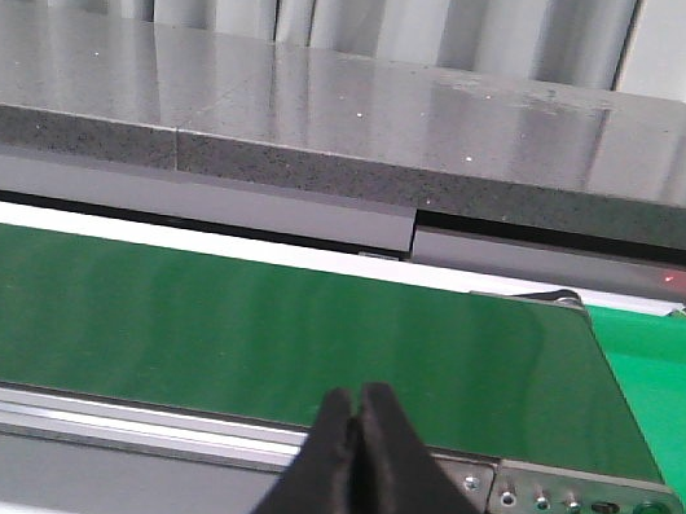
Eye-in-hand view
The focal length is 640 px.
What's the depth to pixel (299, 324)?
About 0.354 meters from the camera.

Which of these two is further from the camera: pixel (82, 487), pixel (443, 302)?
Looks like pixel (443, 302).

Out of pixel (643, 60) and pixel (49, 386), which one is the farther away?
Pixel (643, 60) lies farther out.

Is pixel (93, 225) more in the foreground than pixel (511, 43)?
yes

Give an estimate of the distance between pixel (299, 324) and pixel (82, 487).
Estimated: 0.135 meters.

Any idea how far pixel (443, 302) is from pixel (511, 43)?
My estimate is 0.825 meters.

